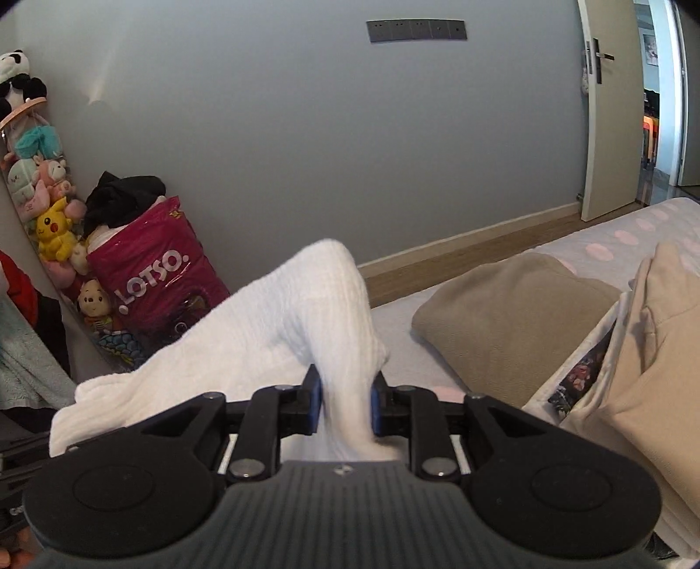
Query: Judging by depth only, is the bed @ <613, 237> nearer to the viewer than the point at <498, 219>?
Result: yes
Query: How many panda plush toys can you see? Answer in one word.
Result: One
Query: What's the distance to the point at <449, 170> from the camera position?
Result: 51.2 inches or so.
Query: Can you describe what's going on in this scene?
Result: A robotic gripper is working over a bed in a bedroom with grey walls, with folded brown and beige fabric items lying on the right. On the left, a pile of plush toys stands by the wall next to a large dark pink bag. A door stands open in the background at the upper right.
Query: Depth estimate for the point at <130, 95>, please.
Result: 32.1 inches, roughly.
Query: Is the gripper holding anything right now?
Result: Yes, it's holding a piece of white, ribbed-looking fabric.
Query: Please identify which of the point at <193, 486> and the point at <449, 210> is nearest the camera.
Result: The point at <193, 486> is the nearer one.
